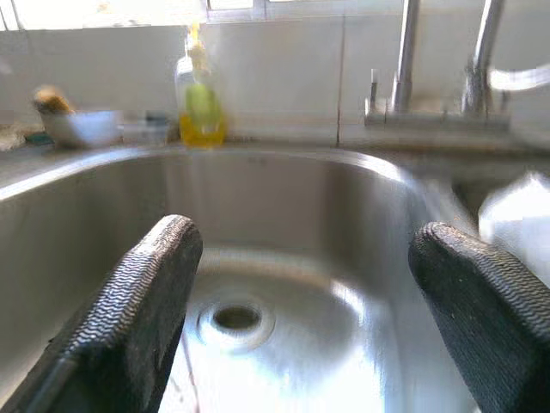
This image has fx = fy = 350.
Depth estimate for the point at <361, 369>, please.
about 0.383 metres

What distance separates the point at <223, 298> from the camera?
about 0.509 metres

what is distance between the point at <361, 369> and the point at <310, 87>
about 0.383 metres

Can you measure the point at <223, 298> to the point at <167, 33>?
about 0.415 metres

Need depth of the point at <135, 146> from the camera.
about 0.539 metres

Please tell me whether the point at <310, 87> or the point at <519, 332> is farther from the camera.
the point at <310, 87>

